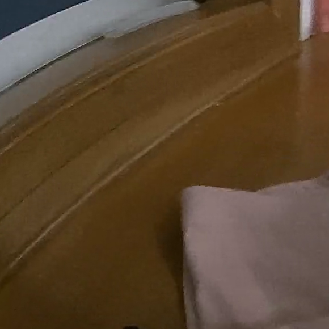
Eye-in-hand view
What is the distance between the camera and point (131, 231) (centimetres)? 25.2 cm.
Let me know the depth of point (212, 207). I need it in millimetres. 233 mm.
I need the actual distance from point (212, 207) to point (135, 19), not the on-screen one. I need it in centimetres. 27.6 cm.
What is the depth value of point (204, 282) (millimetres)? 194 mm.
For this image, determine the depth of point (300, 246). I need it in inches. 7.8 in.
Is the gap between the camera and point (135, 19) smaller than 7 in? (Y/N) N.
